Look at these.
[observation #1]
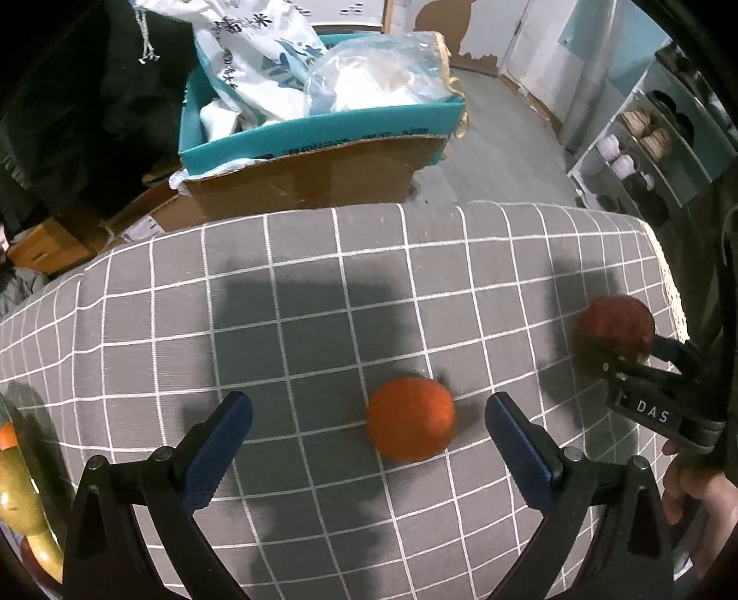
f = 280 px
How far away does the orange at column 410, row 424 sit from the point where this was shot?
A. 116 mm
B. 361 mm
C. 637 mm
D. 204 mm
A.
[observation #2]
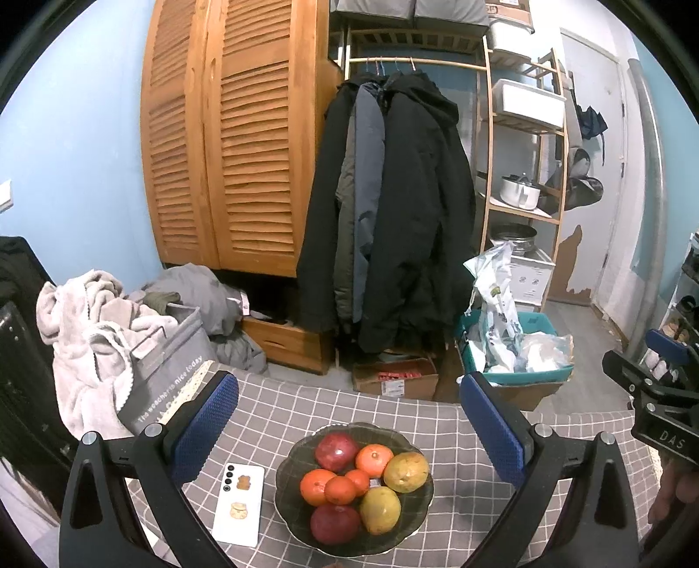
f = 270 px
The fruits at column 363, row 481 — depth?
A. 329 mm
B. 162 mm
A.
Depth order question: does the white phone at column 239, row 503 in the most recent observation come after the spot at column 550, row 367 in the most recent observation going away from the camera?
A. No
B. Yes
A.
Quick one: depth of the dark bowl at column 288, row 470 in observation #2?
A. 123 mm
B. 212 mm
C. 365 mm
C.
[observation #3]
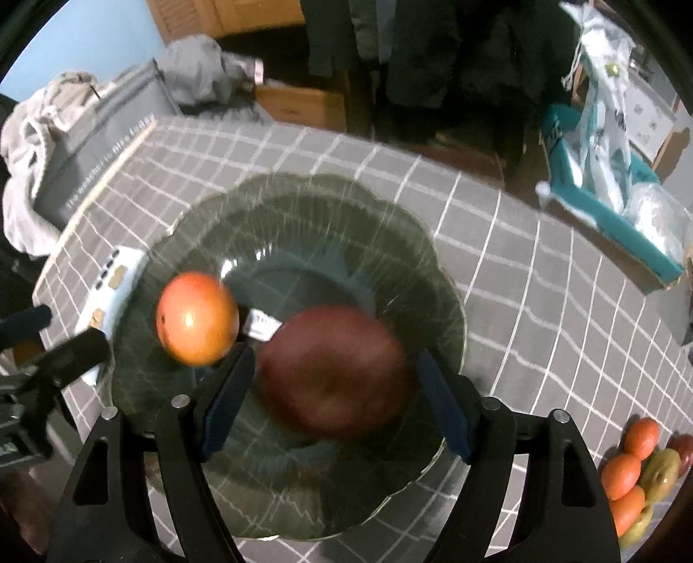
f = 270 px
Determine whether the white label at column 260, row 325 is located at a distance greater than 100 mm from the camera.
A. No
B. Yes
B.
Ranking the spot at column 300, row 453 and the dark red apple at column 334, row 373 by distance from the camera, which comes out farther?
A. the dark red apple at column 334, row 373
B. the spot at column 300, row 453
B.
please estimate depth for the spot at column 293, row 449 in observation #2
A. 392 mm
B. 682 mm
A.
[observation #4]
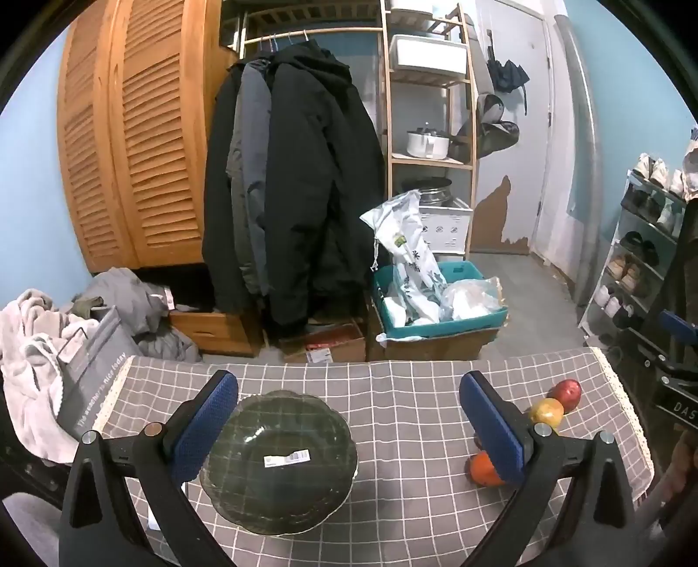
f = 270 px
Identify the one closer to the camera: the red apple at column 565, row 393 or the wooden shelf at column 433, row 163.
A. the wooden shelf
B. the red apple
B.
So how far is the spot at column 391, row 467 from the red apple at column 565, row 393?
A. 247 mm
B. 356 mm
B.
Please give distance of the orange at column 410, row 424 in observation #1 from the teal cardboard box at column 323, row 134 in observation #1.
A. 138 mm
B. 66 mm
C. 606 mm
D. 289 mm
D.
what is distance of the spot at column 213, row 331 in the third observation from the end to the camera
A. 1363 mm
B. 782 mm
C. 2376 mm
B.
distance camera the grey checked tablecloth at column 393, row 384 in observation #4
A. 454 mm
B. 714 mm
A.
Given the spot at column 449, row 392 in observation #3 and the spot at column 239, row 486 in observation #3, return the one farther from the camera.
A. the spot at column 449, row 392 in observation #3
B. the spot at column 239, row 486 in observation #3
B.
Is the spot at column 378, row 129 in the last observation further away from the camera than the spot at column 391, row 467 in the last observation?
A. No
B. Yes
B.
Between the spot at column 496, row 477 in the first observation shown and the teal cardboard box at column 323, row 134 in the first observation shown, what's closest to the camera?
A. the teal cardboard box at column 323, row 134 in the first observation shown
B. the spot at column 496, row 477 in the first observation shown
B.
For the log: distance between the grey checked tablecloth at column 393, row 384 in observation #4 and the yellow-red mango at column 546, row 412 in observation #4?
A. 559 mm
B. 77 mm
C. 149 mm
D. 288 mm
D.
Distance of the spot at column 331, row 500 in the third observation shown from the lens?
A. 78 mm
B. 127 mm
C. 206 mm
B.
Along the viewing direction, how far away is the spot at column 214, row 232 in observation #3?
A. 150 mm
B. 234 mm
B.
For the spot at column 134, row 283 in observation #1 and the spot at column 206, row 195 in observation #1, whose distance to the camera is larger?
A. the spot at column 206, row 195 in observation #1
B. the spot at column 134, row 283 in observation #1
A.
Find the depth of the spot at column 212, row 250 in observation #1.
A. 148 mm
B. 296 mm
A.
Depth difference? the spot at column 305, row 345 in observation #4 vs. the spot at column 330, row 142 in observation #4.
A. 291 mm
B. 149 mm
A.
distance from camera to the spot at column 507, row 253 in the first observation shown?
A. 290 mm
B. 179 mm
B.
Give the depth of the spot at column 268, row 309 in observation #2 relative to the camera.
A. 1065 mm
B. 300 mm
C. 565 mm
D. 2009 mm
A.
